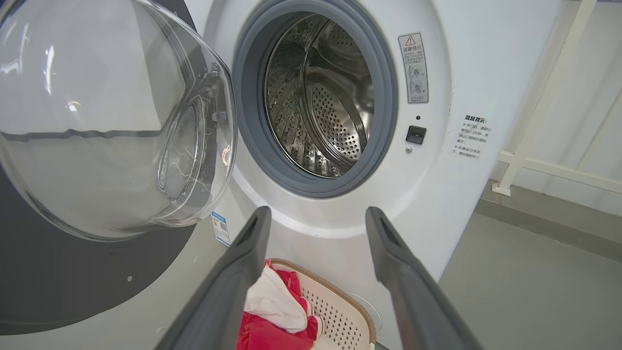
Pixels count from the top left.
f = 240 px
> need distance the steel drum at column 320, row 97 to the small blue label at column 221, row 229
54 cm
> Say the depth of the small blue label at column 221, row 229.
73 cm
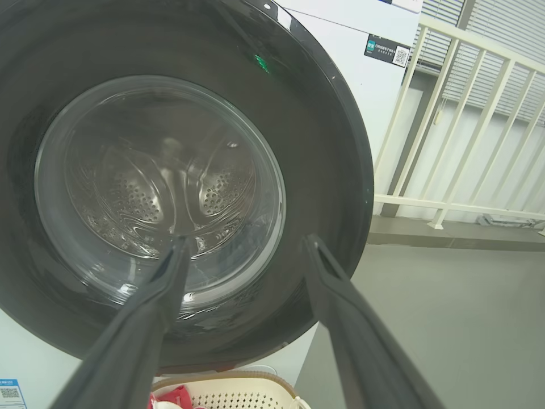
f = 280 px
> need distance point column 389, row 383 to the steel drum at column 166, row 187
39 cm
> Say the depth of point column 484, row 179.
174 cm
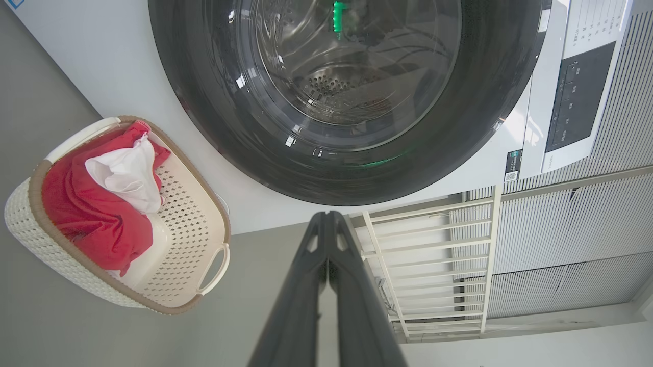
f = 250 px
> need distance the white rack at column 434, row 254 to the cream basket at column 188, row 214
186 cm
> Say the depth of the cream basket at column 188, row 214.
53 cm
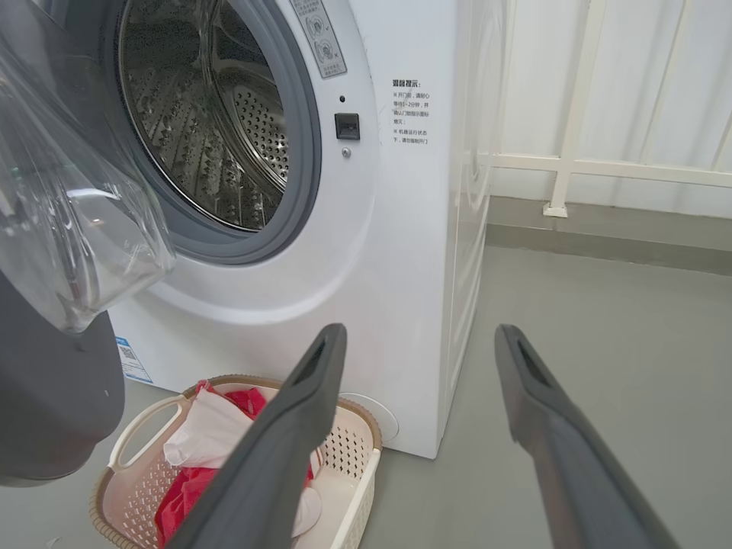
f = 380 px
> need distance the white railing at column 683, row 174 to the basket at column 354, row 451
120 cm
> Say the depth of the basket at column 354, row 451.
51 cm
